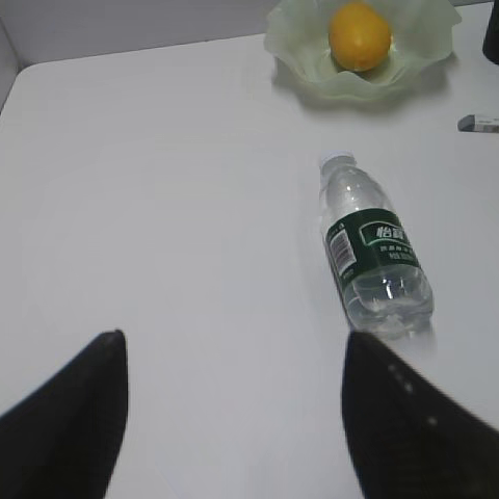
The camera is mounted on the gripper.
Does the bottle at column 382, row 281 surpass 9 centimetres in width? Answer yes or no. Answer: No.
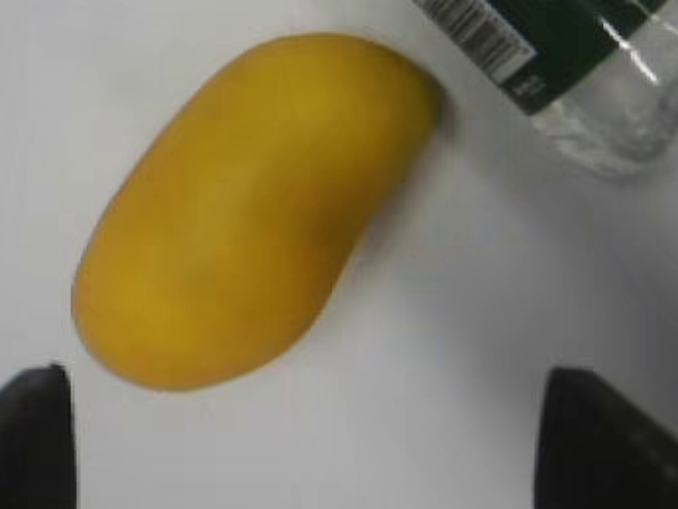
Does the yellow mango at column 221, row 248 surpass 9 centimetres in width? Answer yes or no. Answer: No.
